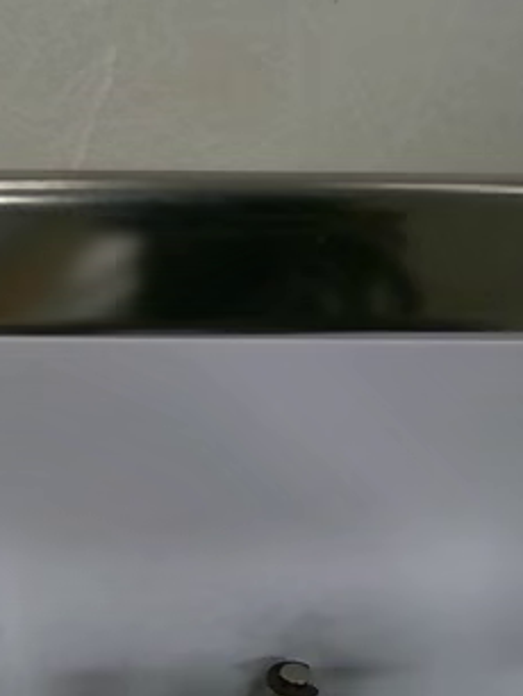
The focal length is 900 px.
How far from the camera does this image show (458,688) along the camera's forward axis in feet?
0.38

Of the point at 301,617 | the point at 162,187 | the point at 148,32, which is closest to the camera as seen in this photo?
the point at 162,187

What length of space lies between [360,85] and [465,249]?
3.2cm

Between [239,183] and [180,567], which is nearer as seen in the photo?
[239,183]

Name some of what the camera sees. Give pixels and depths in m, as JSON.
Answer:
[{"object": "metal tray", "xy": [301, 255], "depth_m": 0.068}]

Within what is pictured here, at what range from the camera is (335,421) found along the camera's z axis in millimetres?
103

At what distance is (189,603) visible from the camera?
0.360 feet

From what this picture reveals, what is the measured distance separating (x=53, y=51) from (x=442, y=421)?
0.06 m

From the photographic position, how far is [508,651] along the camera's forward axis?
0.12 metres

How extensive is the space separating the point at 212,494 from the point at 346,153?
0.04 m

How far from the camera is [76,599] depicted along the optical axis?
10.8cm

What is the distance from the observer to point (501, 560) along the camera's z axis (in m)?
0.11

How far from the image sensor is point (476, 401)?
4.05 inches

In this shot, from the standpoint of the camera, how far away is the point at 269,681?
11.2 centimetres

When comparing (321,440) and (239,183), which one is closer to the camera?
(239,183)

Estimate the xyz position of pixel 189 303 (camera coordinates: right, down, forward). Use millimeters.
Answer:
(-5, -3, 68)

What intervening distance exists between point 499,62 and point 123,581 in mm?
73

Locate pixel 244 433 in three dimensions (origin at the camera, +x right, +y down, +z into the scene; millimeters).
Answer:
(-2, 10, 103)
